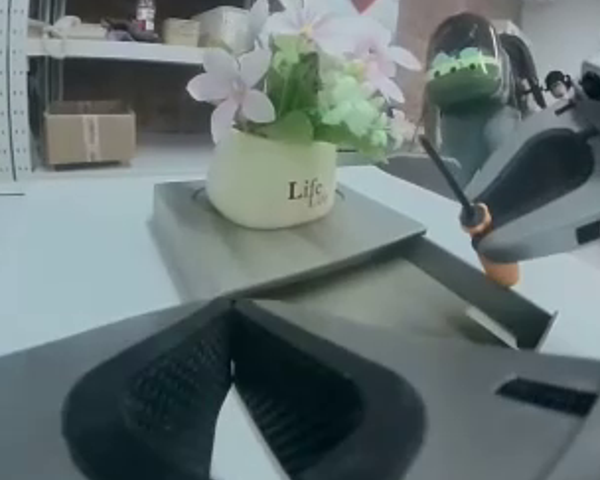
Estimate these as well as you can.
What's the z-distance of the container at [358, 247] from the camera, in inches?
10.0 in.
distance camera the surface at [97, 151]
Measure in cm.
The camera is 72.6 cm from the surface at [97, 151].
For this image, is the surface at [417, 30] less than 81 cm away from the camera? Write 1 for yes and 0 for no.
0
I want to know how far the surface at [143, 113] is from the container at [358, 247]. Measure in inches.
Close to 54.2 in.
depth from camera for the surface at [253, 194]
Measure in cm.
Around 23.8 cm.
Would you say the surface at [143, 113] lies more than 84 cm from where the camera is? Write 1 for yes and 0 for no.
1
